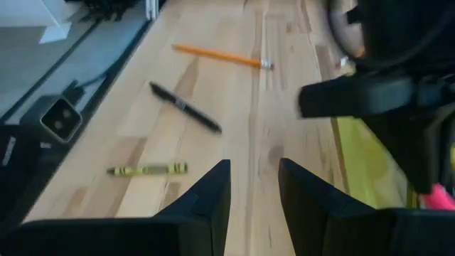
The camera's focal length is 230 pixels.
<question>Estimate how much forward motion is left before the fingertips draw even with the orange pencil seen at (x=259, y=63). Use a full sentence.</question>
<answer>Moving straight along its axis, the tool tip reaches the level of the orange pencil seen at (x=259, y=63) after 0.273 metres.</answer>
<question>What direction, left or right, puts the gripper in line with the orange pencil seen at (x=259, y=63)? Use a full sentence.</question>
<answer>Compared with the jaws, the orange pencil seen at (x=259, y=63) is off to the right.</answer>
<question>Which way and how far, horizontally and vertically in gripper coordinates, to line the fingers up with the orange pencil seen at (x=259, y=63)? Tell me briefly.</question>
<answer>You'd move 0.032 metres to the right and 0.025 metres up.</answer>
